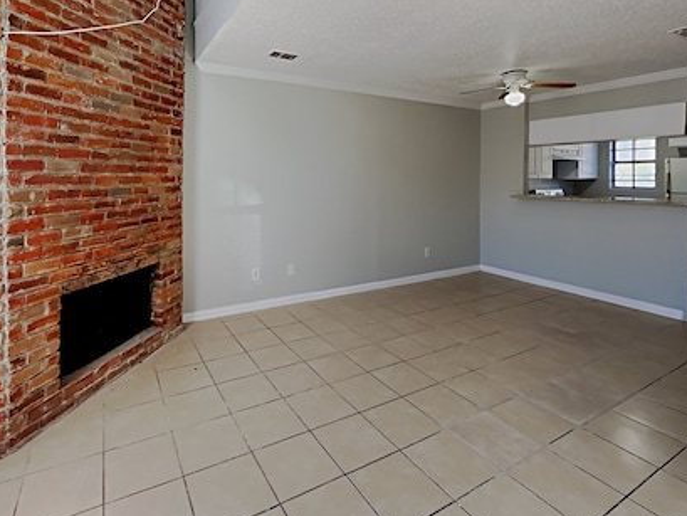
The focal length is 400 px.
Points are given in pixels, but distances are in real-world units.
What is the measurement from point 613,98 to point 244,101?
3.84 m

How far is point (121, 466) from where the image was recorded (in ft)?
6.07

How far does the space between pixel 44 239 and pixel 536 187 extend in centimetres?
645

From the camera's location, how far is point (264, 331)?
3443 millimetres

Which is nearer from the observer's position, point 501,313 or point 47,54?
point 47,54

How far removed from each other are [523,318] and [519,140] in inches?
93.4

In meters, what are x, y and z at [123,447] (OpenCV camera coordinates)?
(-1.08, 0.89, 1.96)

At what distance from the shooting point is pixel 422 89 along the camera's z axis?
455 centimetres

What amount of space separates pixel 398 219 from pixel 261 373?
277 centimetres

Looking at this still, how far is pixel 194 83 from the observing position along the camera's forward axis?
318 cm

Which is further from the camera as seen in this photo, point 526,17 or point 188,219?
point 188,219

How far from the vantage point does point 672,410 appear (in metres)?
2.69

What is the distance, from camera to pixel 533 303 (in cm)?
458

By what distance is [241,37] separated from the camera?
265cm

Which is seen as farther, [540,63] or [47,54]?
[540,63]

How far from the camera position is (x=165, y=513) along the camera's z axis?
1.64m

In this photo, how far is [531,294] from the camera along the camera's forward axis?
4885 millimetres

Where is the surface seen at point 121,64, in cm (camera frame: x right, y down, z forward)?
(-140, -122, 221)

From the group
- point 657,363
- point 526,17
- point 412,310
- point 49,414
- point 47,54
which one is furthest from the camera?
point 412,310

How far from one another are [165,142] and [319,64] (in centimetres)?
156

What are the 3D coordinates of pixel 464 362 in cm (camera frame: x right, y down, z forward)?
(81, 69, 312)

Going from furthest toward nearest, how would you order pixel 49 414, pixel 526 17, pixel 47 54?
pixel 526 17
pixel 49 414
pixel 47 54

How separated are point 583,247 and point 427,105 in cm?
235
